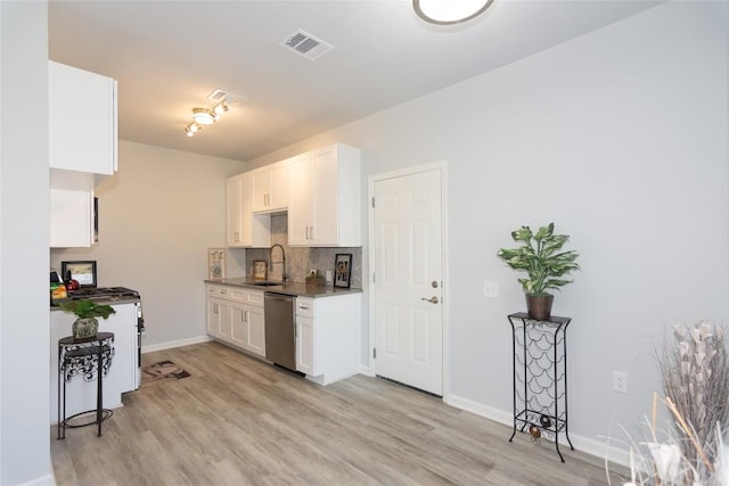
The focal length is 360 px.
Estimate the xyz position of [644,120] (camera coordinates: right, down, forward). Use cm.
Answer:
(167, -73, 214)

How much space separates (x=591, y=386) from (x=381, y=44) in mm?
2653

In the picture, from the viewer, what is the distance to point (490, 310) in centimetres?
282

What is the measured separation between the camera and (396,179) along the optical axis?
11.5ft

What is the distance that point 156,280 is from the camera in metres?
4.83

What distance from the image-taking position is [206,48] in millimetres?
2461

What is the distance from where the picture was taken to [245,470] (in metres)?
2.19

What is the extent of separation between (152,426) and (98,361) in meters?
0.63

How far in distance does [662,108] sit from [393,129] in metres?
2.08

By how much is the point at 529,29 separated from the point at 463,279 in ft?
5.96

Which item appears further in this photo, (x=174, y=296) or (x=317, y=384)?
(x=174, y=296)

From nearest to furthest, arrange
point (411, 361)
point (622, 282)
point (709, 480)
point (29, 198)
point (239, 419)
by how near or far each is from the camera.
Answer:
point (709, 480), point (29, 198), point (622, 282), point (239, 419), point (411, 361)

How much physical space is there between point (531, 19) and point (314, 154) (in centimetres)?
237

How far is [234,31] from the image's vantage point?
89.7 inches

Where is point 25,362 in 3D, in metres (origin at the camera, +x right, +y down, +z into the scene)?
(-1.76, 0.62, 1.87)

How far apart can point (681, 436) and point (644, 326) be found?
1.62m

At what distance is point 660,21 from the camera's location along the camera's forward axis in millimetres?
2076

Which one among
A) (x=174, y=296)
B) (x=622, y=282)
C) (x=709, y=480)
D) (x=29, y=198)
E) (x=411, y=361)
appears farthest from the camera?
(x=174, y=296)

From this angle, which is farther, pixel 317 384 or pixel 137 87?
pixel 317 384

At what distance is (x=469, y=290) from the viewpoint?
2943mm

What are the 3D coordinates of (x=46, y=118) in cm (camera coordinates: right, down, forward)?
(-171, -67, 193)

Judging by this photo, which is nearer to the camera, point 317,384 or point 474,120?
point 474,120

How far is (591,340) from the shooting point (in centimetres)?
234
